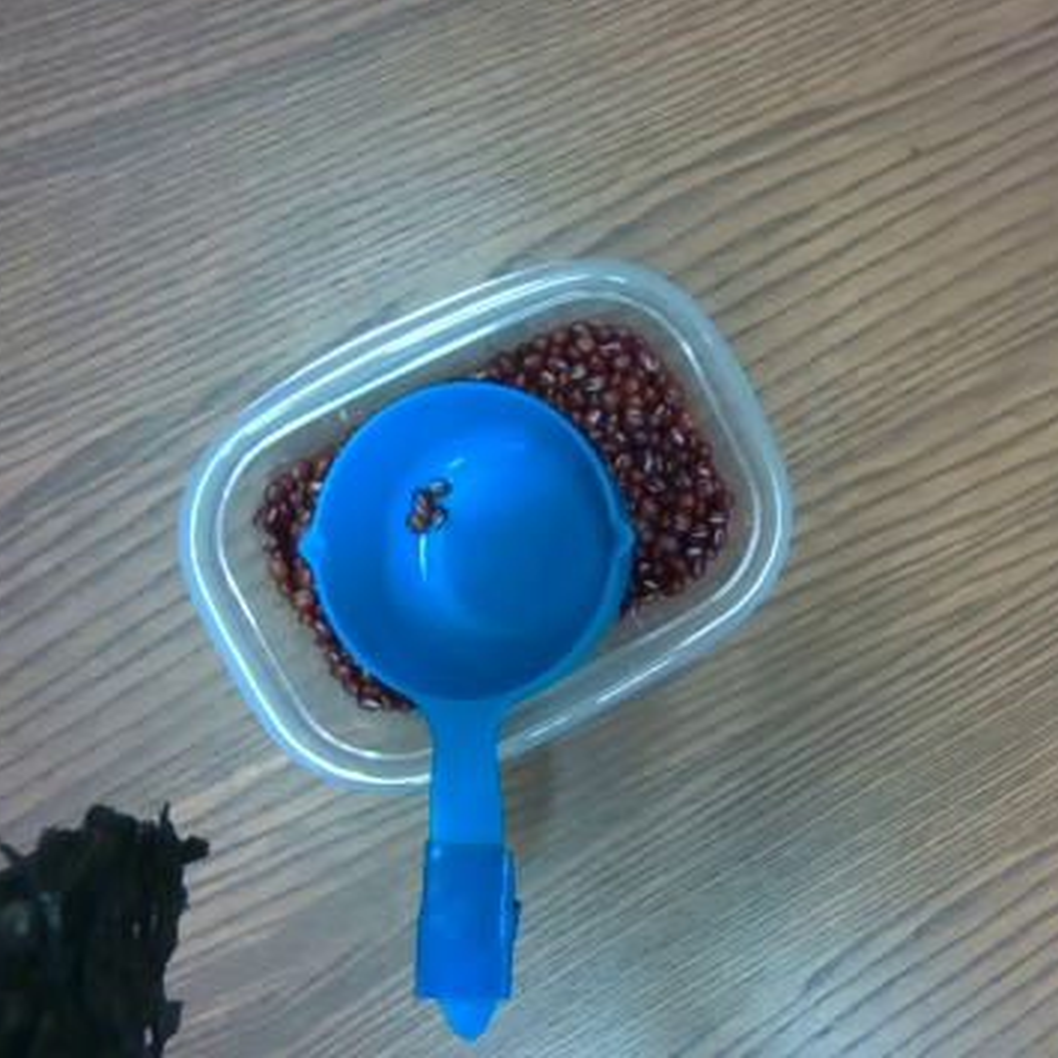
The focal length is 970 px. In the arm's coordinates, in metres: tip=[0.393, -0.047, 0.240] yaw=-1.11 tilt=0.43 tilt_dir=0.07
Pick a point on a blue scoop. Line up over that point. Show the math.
Blue scoop: at (472, 606)
Spot straight below the gripper: (548, 620)
Offset right in the picture ~ -0.021 m
Offset up in the picture ~ 0.003 m
Picture right, in the arm's axes = (cos(yaw), sin(yaw)) = (cos(-1.11), sin(-1.11)) = (0.445, -0.896)
Picture up, in the arm's axes = (-sin(yaw), cos(yaw)) = (0.896, 0.445)
Move = offset right * picture right + offset up * picture up = -0.021 * (0.445, -0.896) + 0.003 * (0.896, 0.445) = (-0.007, 0.020) m
Target = tip + move = (0.393, -0.047) + (-0.007, 0.020) = (0.386, -0.027) m
Distance to move = sqrt((-0.007)**2 + 0.020**2) = 0.021 m
Lined up already (within 0.02 m)? 0.021 >= 0.02, so no
